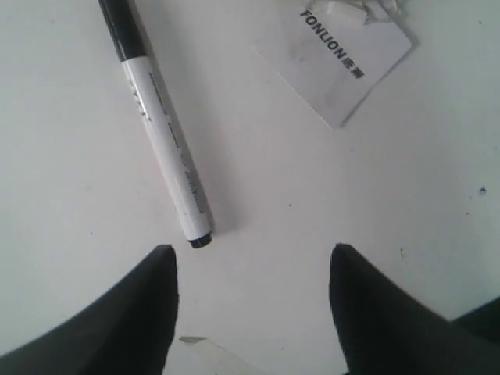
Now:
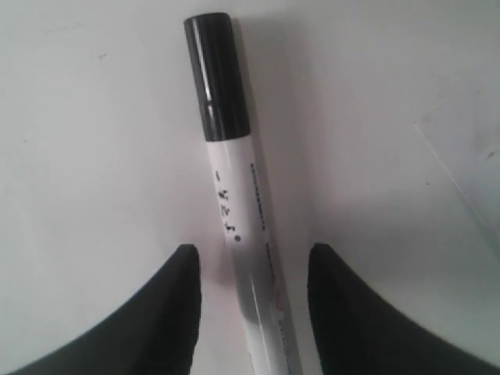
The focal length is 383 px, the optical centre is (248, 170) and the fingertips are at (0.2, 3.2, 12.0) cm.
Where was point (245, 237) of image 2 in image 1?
[154, 118]
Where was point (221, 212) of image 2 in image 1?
[137, 106]
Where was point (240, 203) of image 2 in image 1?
[146, 96]
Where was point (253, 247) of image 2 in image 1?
[160, 124]
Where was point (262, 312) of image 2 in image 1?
[173, 165]
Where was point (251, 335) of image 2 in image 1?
[169, 181]
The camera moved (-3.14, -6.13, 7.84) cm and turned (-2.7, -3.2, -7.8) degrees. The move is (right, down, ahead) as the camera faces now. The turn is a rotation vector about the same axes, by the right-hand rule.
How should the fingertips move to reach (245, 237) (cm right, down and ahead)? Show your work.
Same point in image 1: (154, 118)
Lens distortion: small
Without the rotation = (154, 118) rotated by (2.7, 3.2, 7.8) degrees = (185, 89)
Shift in y = 89 - 237 = -148 px
Pixels from centre = 89 - 170 = -81 px
Depth = (focal length * move down - pixels from centre * move ahead) / shift = (383 * (-6.13) - (-81) * 7.84) / (-148) = (-2347.79 - (-635.04)) / (-148) = -1712.75 / (-148) = 11.6 cm
Right of the camera = (x - centre x) * depth / focal length = (245 - 248) * 11.6 / 383 = -0.1 cm
Down from the camera = (y - centre y) * depth / focal length = (237 - 170) * 11.6 / 383 = 2.0 cm
From the fingertips = (right, down, depth) - fingertips = (-0.1, 2.0, 11.6) - (0.2, 3.2, 12.0) = (-0.3, -1.2, -0.4) cm
Between the fingers? maybe
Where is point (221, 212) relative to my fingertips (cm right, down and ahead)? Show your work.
Same point in image 1: (137, 106)
Lens distortion: small
Without the rotation = (137, 106) rotated by (2.7, 3.2, 7.8) degrees = (170, 75)
Shift in y = 75 - 212 = -137 px
Pixels from centre = 75 - 170 = -95 px
Depth = (focal length * move down - pixels from centre * move ahead) / shift = (383 * (-6.13) - (-95) * 7.84) / (-137) = (-2347.79 - (-744.8)) / (-137) = -1602.99 / (-137) = 11.7 cm
Right of the camera = (x - centre x) * depth / focal length = (221 - 248) * 11.7 / 383 = -0.8 cm
Down from the camera = (y - centre y) * depth / focal length = (212 - 170) * 11.7 / 383 = 1.3 cm
From the fingertips = (right, down, depth) - fingertips = (-0.8, 1.3, 11.7) - (0.2, 3.2, 12.0) = (-1.0, -1.9, -0.3) cm
Between the fingers? no
